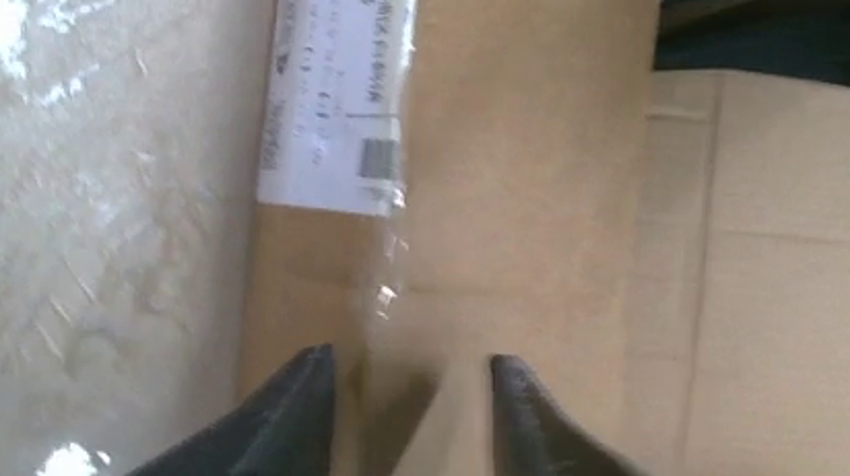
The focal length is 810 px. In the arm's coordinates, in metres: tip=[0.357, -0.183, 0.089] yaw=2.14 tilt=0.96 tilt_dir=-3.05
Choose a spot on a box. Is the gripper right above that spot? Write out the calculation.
Box: pixel (475, 145)
Spot straight below the gripper: (399, 364)
Offset right in the image ≈ 0.018 m
Offset up in the image ≈ 0.042 m
Image right, in the arm's axes = (cos(yaw), sin(yaw)) = (cos(2.14), sin(2.14)) = (-0.539, 0.842)
Image up, in the arm's axes = (-sin(yaw), cos(yaw)) = (-0.842, -0.539)
Move = offset right * image right + offset up * image up = 0.018 * (-0.539, 0.842) + 0.042 * (-0.842, -0.539) = (-0.045, -0.007) m
Target = tip + move = (0.357, -0.183) + (-0.045, -0.007) = (0.312, -0.190) m
Distance to move = sqrt((-0.045)^2 + (-0.007)^2) = 0.046 m
Lined up (within 0.02 m)? 0.046 >= 0.02, so no
